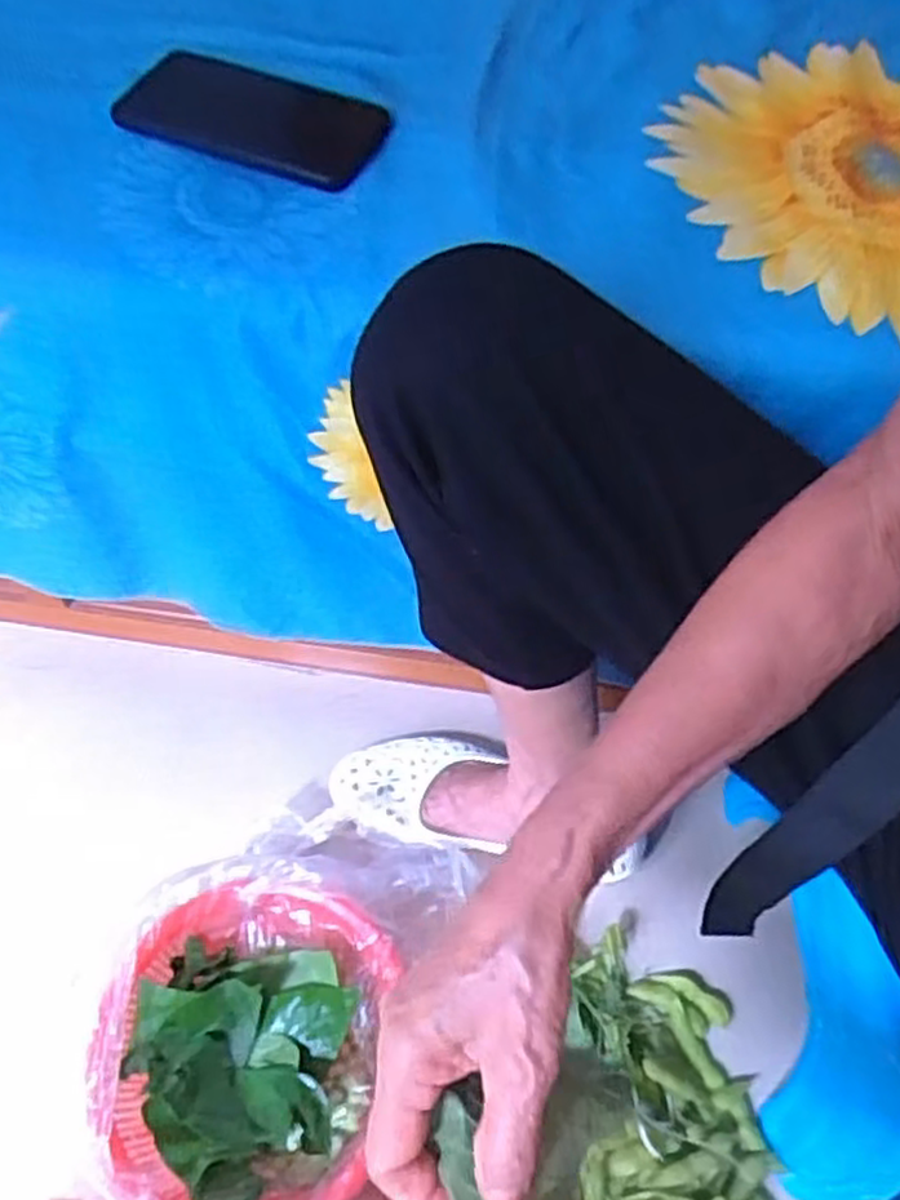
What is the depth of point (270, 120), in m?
0.520
